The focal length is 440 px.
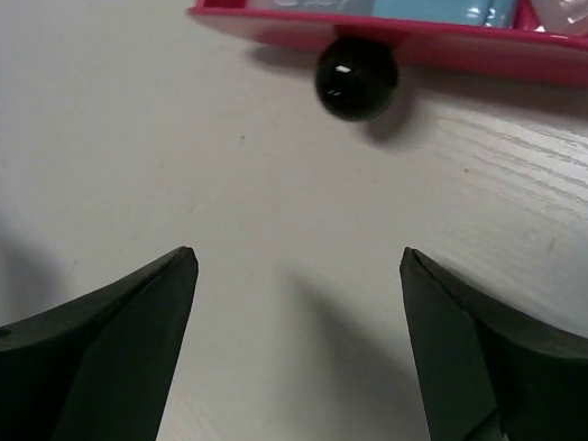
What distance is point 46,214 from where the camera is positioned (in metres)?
0.374

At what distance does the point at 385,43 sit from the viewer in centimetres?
14.6

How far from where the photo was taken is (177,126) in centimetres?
26.7

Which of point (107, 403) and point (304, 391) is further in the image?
point (304, 391)

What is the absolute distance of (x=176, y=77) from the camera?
10.63 inches

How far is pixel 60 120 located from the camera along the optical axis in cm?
36.7

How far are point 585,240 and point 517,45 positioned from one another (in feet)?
0.216

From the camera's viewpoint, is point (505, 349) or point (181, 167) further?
point (181, 167)

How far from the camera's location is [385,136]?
0.584ft

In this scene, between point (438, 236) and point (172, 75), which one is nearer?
point (438, 236)

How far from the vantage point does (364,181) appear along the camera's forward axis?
183mm

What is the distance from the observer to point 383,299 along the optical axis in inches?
6.89

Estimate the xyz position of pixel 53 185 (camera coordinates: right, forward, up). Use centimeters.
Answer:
(-19.7, 36.8, 2.9)

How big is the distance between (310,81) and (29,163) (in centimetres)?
31.3

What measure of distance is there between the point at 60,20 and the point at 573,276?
0.424 meters

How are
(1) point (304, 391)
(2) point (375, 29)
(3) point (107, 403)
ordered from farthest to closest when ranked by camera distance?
(1) point (304, 391) → (2) point (375, 29) → (3) point (107, 403)

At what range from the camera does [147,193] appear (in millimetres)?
282

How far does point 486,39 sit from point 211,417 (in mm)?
217

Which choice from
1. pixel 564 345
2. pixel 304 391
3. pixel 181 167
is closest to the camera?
pixel 564 345

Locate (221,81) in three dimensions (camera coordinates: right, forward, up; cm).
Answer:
(-4.0, 24.4, 7.7)

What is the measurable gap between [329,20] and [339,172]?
0.068 metres

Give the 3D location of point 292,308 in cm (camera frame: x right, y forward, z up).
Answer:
(-0.1, 20.4, -4.0)

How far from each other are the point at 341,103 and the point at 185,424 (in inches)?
7.74
